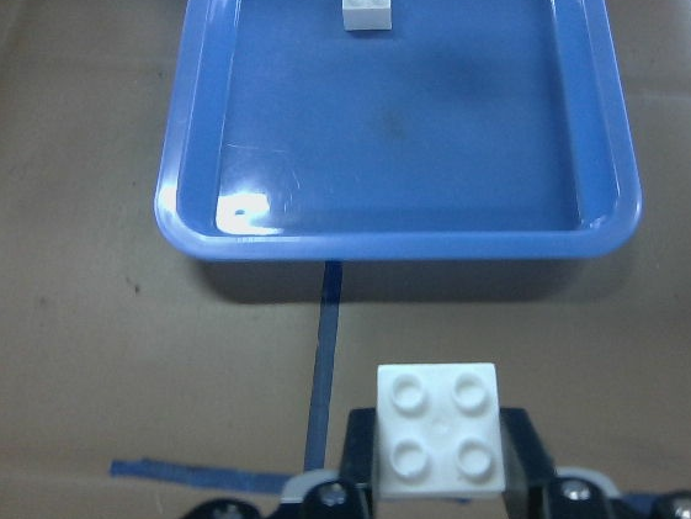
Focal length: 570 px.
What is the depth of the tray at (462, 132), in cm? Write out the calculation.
Physical size ≈ 26.2 cm
Edges: (171, 101), (622, 101)
Apparent size = 622 - 171 = 451 px
Distance from the camera = focal length * physical size / apparent size = 570 * 26.2 / 451 = 33.1 cm
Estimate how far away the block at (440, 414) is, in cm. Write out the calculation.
Physical size ≈ 3.3 cm
Edges: (440, 364), (440, 497)
Apparent size = 497 - 364 = 133 px
Distance from the camera = focal length * physical size / apparent size = 570 * 3.3 / 133 = 14.1 cm
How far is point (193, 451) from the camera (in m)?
0.29
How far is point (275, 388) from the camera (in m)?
0.30
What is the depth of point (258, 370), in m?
0.30
